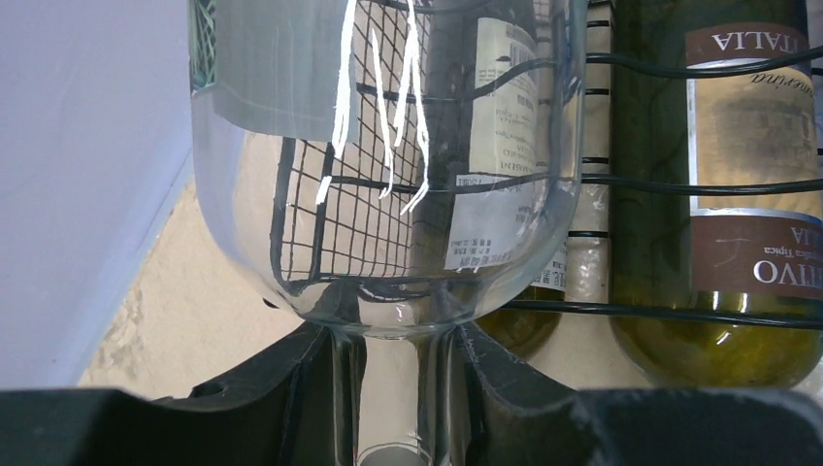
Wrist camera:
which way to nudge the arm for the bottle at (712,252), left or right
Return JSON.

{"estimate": "right"}

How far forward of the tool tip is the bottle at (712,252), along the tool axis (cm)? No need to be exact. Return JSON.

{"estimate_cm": 1}

